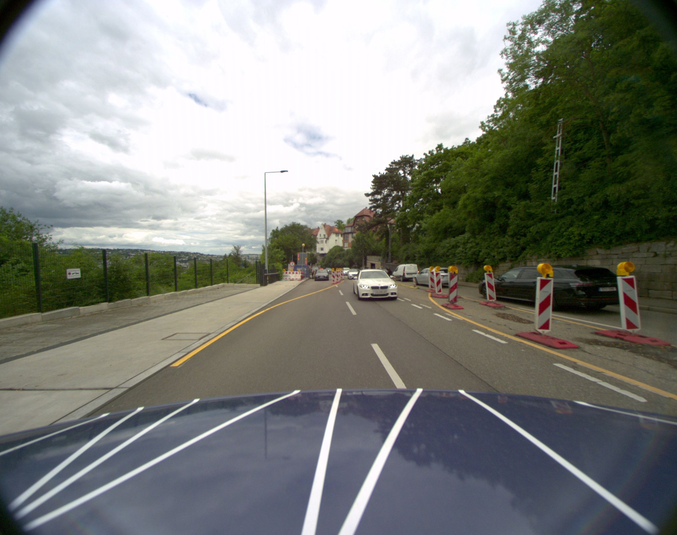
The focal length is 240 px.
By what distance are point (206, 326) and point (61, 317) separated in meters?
4.52

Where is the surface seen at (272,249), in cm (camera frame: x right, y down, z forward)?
(-966, -297, 3416)

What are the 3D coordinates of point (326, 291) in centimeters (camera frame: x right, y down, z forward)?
(-98, 151, 1725)

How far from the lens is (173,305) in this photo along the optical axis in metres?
10.5

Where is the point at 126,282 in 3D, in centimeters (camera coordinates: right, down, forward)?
(-865, 51, 964)

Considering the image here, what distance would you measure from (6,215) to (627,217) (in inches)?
1243

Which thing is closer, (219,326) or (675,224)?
(219,326)

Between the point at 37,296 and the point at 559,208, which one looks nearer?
the point at 37,296

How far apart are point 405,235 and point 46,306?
44.1m

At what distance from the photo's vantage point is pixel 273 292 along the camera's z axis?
1625cm

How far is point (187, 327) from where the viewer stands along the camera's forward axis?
6753mm

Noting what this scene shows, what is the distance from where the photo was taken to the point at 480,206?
17145mm

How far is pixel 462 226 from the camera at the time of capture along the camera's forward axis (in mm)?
21850

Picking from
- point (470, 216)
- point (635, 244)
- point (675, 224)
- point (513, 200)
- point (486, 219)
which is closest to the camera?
point (675, 224)

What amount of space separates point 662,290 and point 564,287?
305 inches

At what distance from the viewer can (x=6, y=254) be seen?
8.02 meters

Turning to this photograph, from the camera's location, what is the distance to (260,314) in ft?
28.8

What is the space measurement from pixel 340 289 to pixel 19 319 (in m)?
14.8

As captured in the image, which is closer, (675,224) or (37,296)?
(37,296)

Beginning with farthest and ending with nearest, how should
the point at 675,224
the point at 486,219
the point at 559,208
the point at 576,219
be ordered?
1. the point at 486,219
2. the point at 559,208
3. the point at 576,219
4. the point at 675,224

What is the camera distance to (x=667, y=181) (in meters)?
7.94

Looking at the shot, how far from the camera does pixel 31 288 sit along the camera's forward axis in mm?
6849

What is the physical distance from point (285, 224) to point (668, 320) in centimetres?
5839
